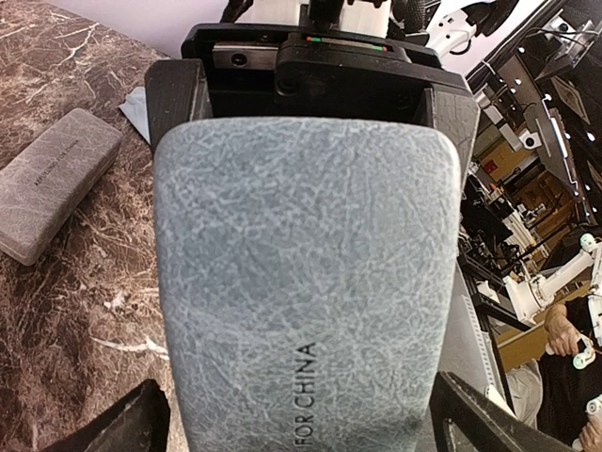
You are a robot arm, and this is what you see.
**Question:** Which is nearest the camera out of the point at x=369, y=27 and the point at x=325, y=366?
**Answer:** the point at x=325, y=366

**Question:** What margin of depth does the point at x=559, y=370 have over the point at x=231, y=219?
**Answer:** 55 cm

**Question:** If you measured from the camera, would the point at x=139, y=65 or the point at x=182, y=196 be closer?
**Answer:** the point at x=182, y=196

**Question:** Please estimate how far the point at x=231, y=219 lies from the point at x=182, y=196.
**Answer:** 1 cm

**Question:** Checking: how far is the point at x=559, y=370 from the point at x=139, y=65?
**Answer:** 117 cm

